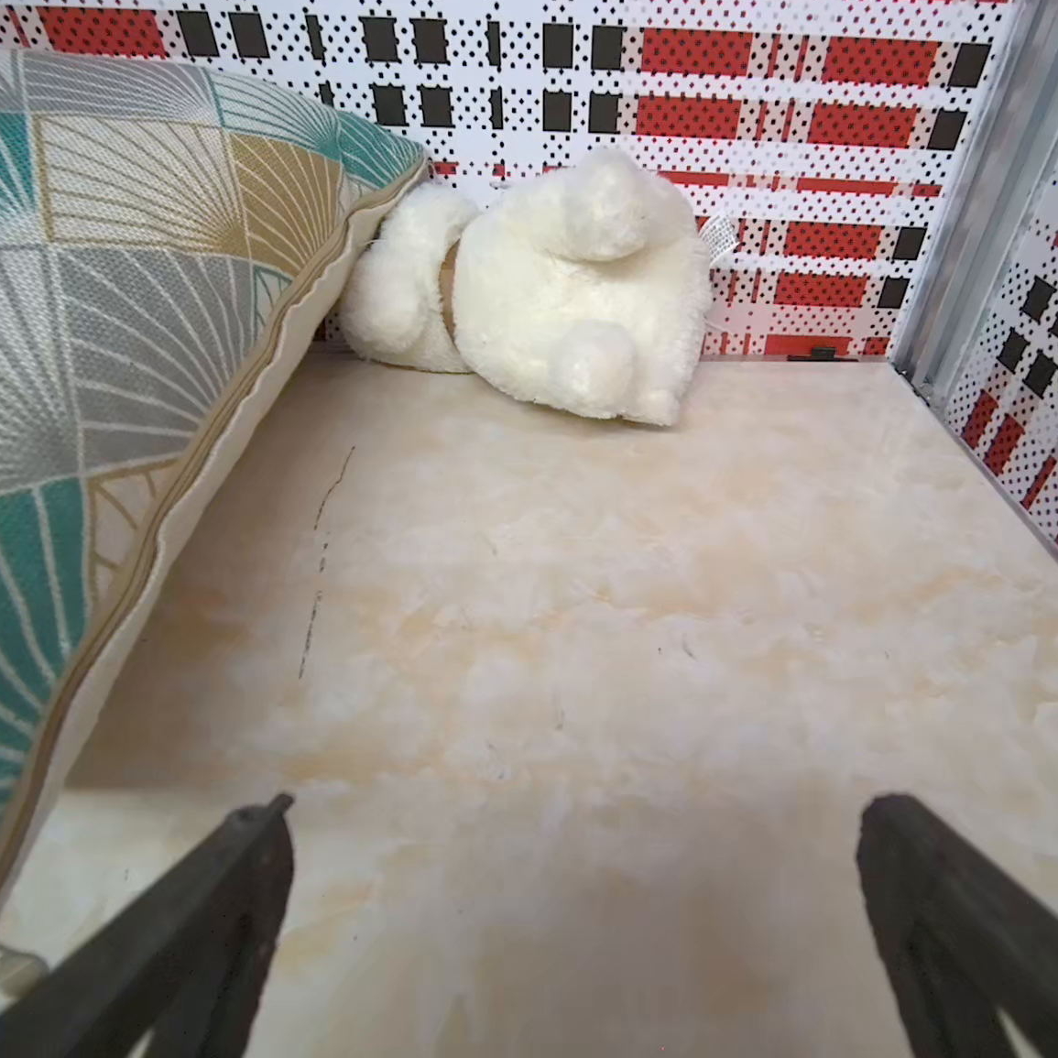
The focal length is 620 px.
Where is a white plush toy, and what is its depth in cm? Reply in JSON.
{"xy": [553, 292], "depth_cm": 33.4}
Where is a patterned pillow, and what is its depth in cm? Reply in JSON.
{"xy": [16, 258], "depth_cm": 17.2}
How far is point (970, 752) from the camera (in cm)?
22.8
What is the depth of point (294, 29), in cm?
37.2
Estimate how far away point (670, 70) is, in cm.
38.8
